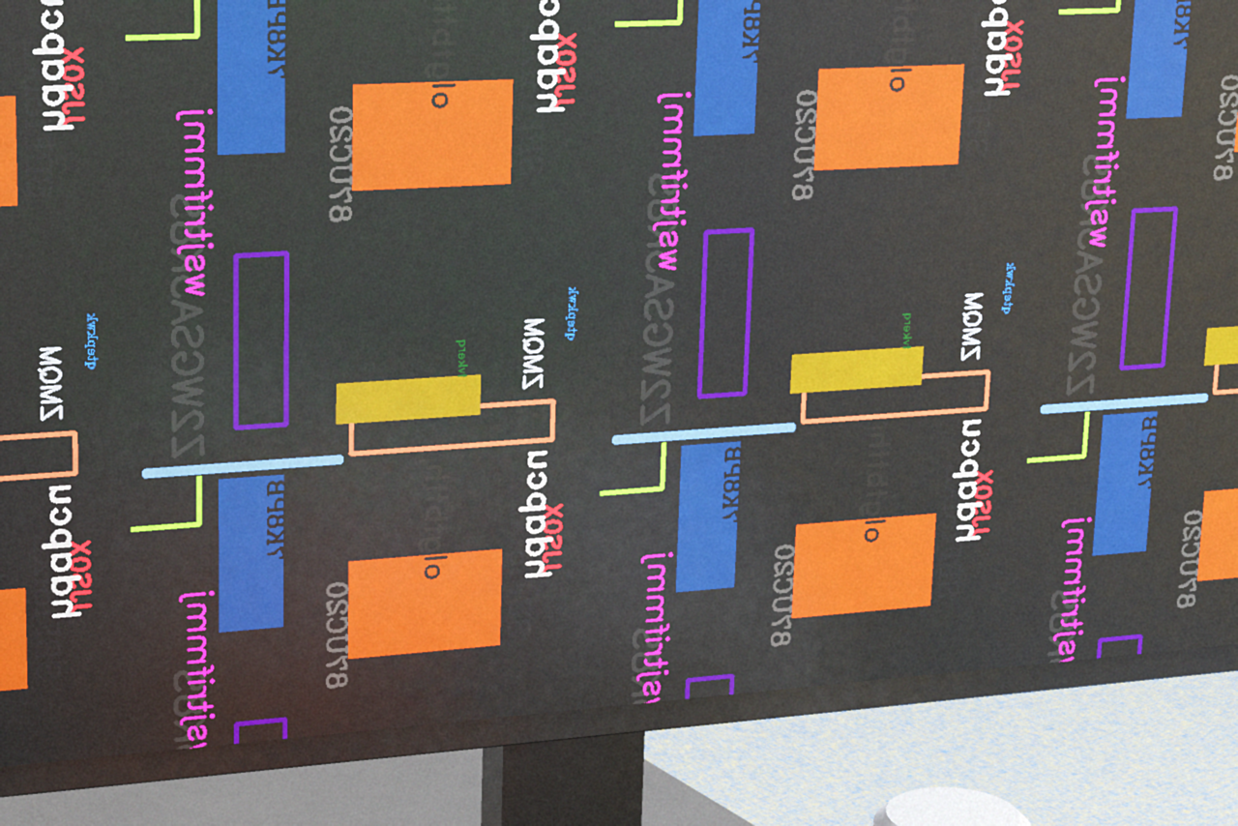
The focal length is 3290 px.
Please tell me the depth of point (871, 710) as seen from the camera. (in inches) -> 152.8
Please determine how far apart point (641, 250) and point (185, 676) are. (in inches) -> 8.6
What's the depth to point (1125, 509) in inches? -> 49.2
What is the depth value of point (756, 781) in inches? -> 144.2
I'd like to know the distance between point (1125, 509) and point (11, 592). (in inches) -> 16.6
If you measured straight from point (756, 781) to point (871, 710) with a ruler, what would you get in inches? -> 10.6
Along the viewing direction, how far away is point (185, 676) in inches? -> 44.9
Depth estimate for point (641, 250), please. (in inches) -> 45.4
